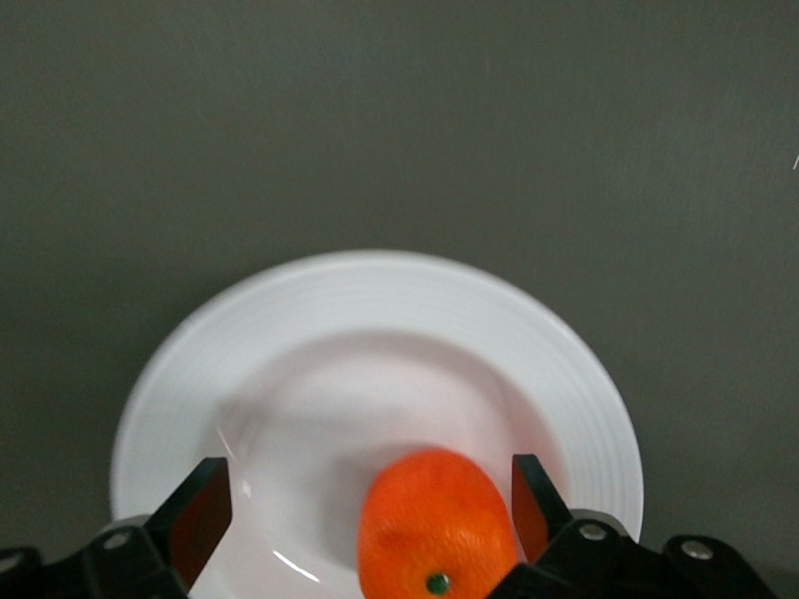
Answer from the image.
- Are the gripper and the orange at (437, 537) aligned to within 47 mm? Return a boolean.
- true
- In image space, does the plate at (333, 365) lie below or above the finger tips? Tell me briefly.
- In the shot, the plate at (333, 365) is above the finger tips.
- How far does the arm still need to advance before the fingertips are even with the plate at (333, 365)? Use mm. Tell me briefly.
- Roughly 50 mm.
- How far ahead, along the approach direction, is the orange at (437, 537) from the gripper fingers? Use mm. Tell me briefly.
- Roughly 17 mm ahead of the tips.
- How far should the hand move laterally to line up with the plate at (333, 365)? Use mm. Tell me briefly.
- 20 mm left, roughly.
